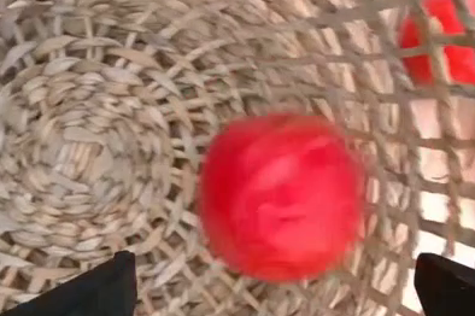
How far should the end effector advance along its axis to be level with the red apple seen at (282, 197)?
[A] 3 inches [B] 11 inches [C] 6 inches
A
